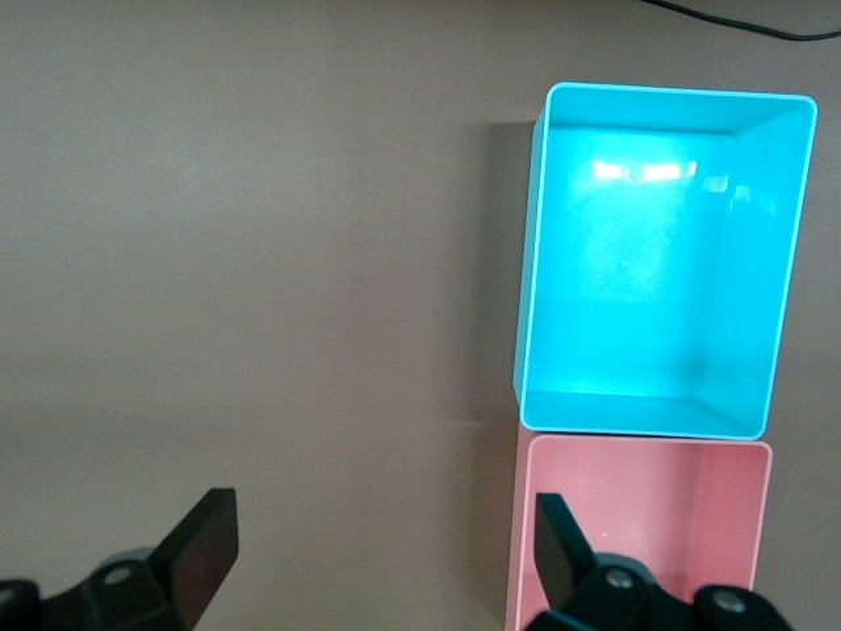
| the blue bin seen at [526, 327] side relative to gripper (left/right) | right |
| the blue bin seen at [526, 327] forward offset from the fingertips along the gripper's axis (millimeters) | 334 |
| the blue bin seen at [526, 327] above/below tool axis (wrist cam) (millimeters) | up: 11 |
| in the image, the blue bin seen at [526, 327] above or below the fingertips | above |
